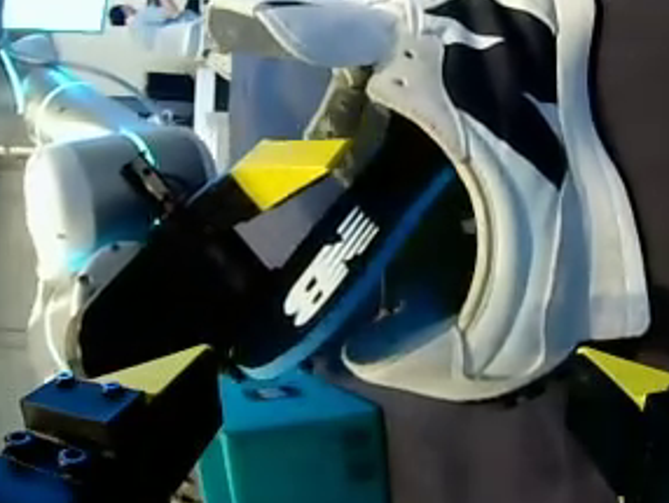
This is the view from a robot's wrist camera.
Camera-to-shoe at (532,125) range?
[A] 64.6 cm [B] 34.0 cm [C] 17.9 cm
C
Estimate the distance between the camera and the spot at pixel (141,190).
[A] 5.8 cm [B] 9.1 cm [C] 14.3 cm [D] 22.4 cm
D
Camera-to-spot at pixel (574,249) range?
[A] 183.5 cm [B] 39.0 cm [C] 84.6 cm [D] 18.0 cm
D
